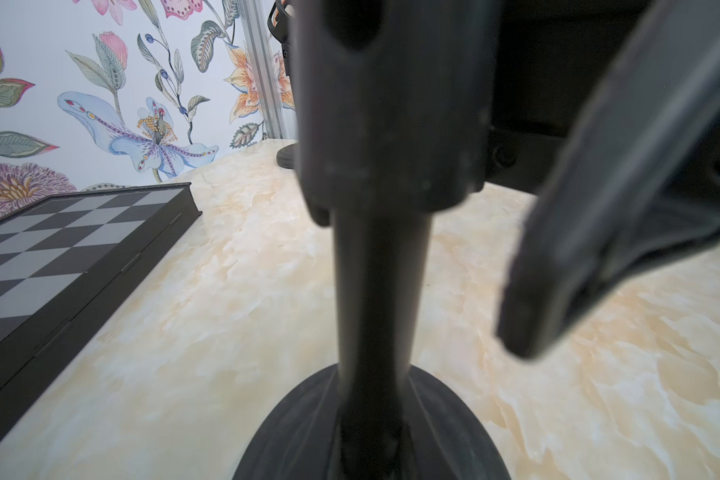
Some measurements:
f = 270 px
- left or right for the checkered board at (53, 247)
- Left
- What is the forward (approach-axis) distance from the jaw tips to the chessboard at (77, 247) in cm? Spell it out.
- Twelve centimetres
- By how much, and which way, is the chessboard at (77, 247) off to the side of the gripper in cm? Spell it out.
- Twenty-three centimetres to the left
- How far forward is the checkered board at (53, 247), measured from the fingertips along where the gripper points in cm? Spell it out.
- Twelve centimetres
